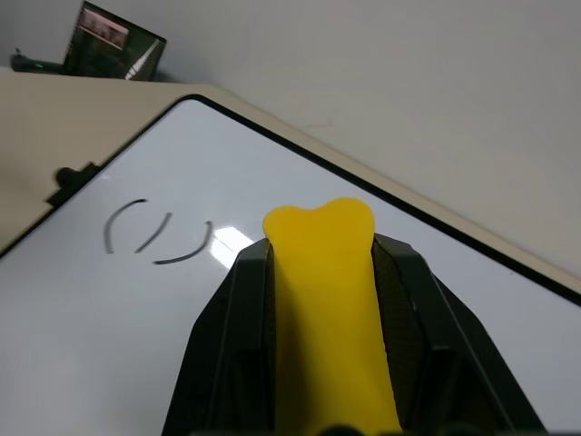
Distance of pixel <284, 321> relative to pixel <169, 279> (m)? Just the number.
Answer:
0.094
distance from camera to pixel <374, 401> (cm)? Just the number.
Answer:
8.1
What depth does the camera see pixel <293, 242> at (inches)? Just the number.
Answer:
3.9
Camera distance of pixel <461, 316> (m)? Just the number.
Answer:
0.067
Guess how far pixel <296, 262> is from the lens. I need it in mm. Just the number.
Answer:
96
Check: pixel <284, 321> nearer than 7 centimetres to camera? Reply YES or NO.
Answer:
NO.
